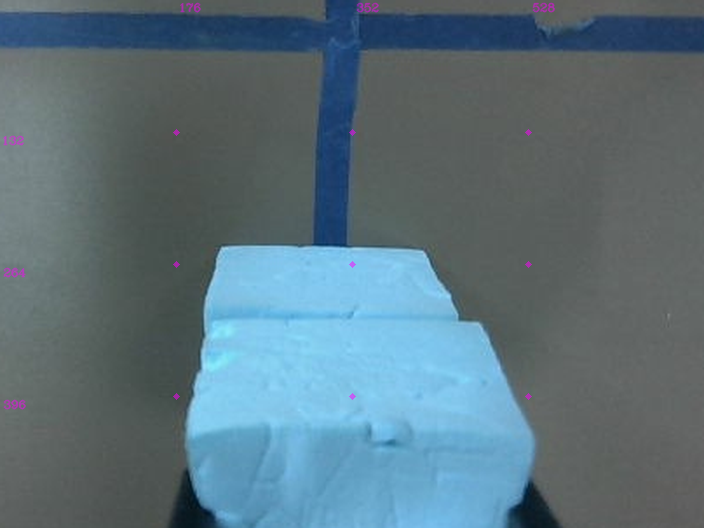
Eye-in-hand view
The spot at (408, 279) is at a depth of 0.216 meters.
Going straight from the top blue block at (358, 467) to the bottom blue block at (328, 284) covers 0.074 meters.
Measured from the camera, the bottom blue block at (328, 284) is 0.210 meters away.
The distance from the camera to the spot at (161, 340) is 0.247 meters.
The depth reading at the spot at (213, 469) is 0.140 meters.
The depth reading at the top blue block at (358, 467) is 0.143 meters.
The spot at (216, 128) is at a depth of 0.229 meters.
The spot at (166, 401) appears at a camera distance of 0.252 meters.
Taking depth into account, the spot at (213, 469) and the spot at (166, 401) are 0.117 meters apart.
